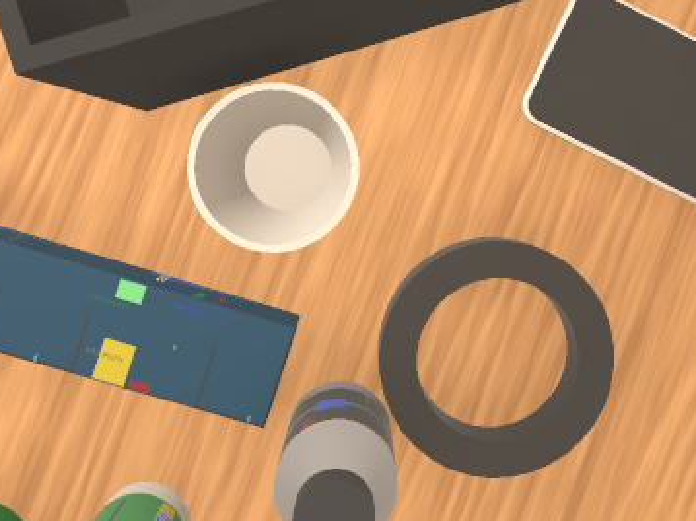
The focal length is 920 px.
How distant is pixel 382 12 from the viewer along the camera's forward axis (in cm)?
35.2

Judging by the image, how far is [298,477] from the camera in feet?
1.191

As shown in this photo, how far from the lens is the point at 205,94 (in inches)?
17.43

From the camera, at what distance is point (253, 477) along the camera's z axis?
1.512ft

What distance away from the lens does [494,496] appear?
461 mm

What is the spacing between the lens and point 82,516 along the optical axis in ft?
1.520

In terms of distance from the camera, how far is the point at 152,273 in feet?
1.461
